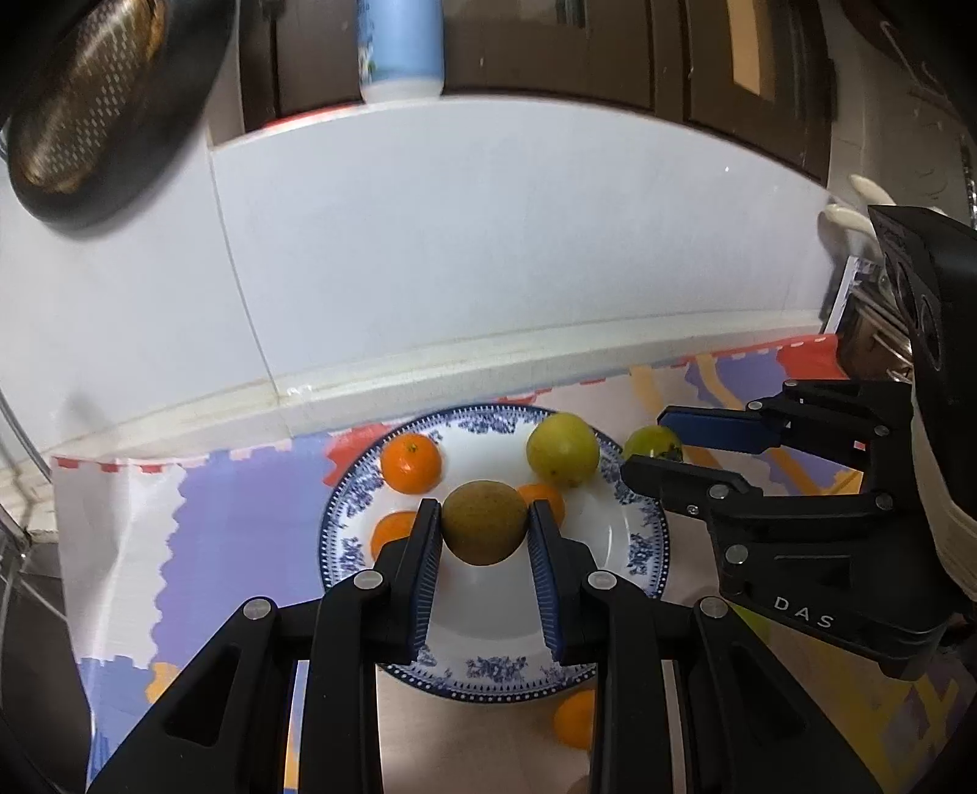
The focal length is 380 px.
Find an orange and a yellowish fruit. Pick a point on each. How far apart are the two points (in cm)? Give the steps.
Orange: pixel (408, 458), depth ≈ 23.3 cm
Yellowish fruit: pixel (561, 447), depth ≈ 22.7 cm
Gap across the image ≈ 9.6 cm
Depth gap = 23.3 - 22.7 = 0.6 cm
Straight-line distance = √(gap across the image² + depth gap²) = √(9.6² + 0.6²) = 9.6 cm
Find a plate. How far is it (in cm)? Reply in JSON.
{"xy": [486, 651], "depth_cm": 16.5}
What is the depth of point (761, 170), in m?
0.237
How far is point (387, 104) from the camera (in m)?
0.170
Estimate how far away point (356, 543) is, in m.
0.213
